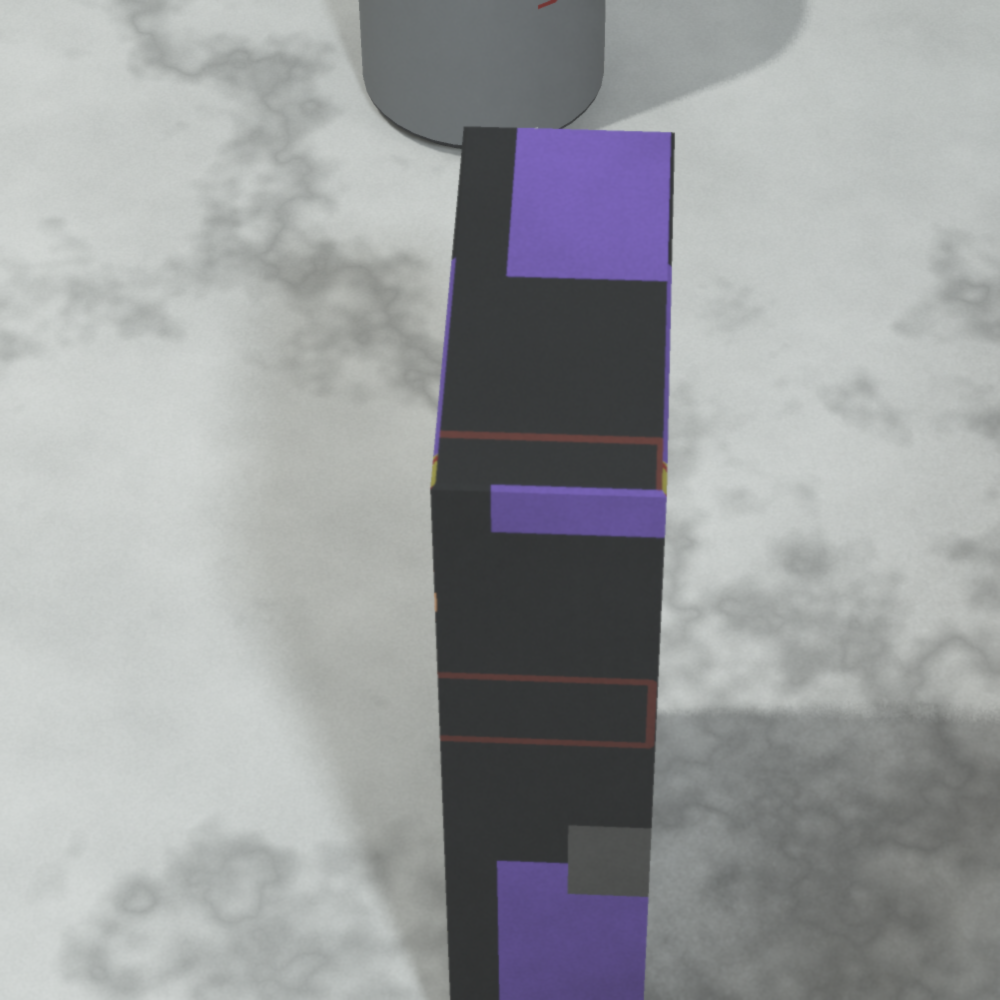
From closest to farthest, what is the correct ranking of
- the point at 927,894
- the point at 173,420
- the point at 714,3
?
the point at 927,894 → the point at 173,420 → the point at 714,3

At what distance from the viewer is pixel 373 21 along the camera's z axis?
80.6cm

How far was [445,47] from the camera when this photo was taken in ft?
2.60

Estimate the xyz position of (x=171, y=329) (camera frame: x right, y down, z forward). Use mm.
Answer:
(-83, -43, 779)

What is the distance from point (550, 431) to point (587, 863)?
0.346 feet

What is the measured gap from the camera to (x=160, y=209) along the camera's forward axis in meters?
0.81

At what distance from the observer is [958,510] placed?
73.5 centimetres

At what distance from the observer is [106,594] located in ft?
2.36

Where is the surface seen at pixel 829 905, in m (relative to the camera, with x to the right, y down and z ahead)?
(0.071, 0.087, 0.658)

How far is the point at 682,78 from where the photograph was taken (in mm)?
843

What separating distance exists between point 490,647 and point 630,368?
5.5cm

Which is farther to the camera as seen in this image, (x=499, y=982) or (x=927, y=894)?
(x=927, y=894)

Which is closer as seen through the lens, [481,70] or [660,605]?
[660,605]

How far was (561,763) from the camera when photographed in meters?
0.56

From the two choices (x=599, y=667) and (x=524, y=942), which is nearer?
(x=599, y=667)

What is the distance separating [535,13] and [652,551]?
0.31 m

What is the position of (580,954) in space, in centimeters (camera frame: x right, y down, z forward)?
(1.6, 8.9, 60.2)

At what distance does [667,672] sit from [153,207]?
0.20m

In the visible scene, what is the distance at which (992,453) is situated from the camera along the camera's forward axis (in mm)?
747

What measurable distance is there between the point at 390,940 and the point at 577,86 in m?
0.27

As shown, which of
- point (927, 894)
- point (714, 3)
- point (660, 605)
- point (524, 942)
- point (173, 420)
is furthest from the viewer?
point (714, 3)

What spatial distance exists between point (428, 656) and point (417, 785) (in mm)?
37

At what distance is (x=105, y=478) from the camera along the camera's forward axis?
29.30 inches
